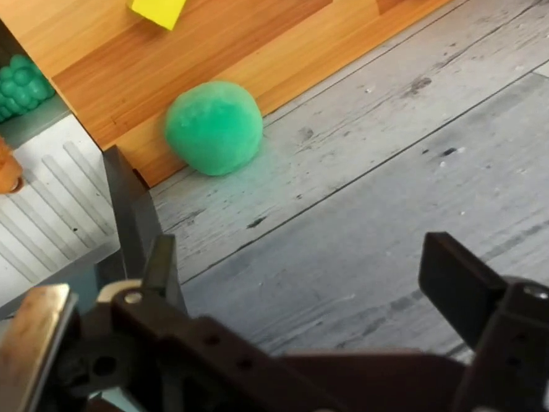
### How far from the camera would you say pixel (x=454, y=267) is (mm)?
146 mm

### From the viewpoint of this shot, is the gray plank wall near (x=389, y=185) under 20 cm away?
no

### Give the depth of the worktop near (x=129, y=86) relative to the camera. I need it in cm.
32 cm

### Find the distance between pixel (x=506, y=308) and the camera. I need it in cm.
11 cm

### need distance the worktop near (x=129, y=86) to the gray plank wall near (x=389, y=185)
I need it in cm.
20 cm

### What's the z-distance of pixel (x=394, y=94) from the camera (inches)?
13 in

